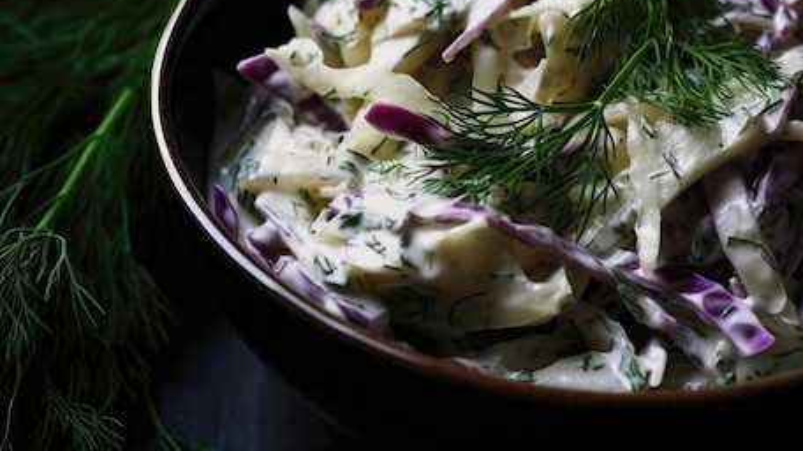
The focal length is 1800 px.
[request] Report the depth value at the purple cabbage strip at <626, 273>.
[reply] The depth is 29.9 cm.
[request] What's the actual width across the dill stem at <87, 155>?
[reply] The dill stem at <87, 155>: about 0.3 cm.
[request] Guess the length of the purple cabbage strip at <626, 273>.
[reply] Looks like 6.1 cm.
